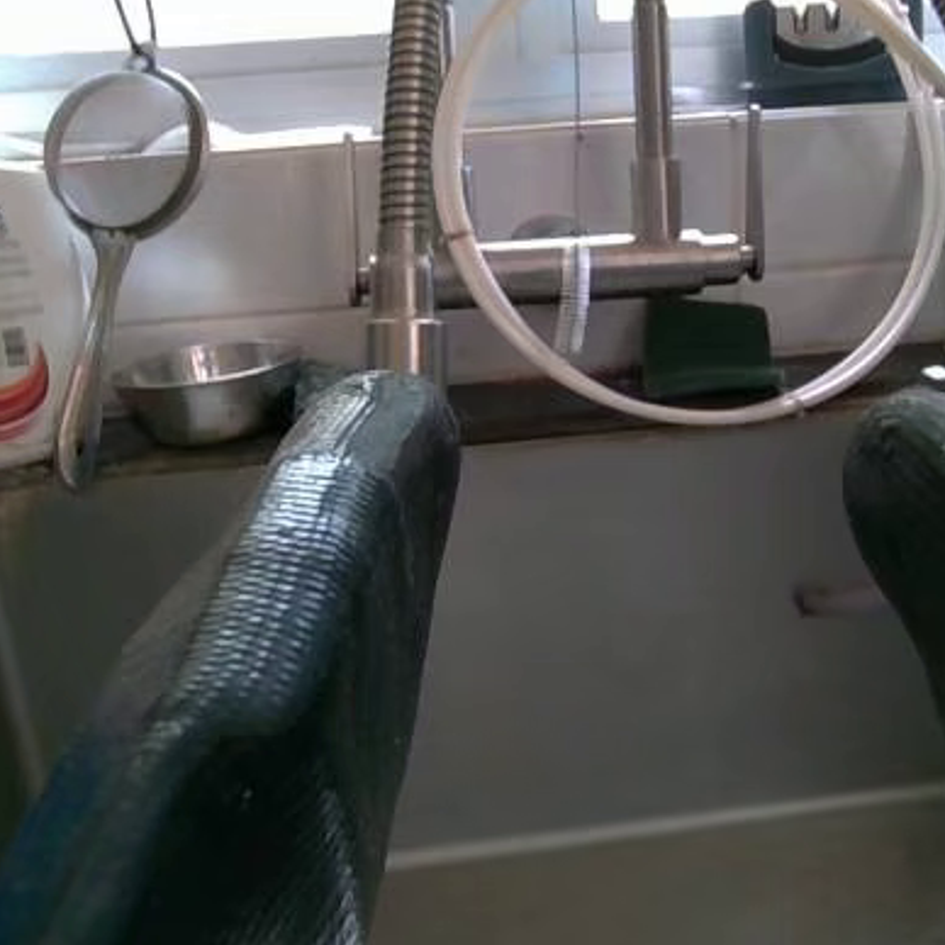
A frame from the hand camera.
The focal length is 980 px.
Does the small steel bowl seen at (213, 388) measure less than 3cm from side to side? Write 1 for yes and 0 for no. 0
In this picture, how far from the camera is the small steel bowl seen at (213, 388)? approx. 42.6cm
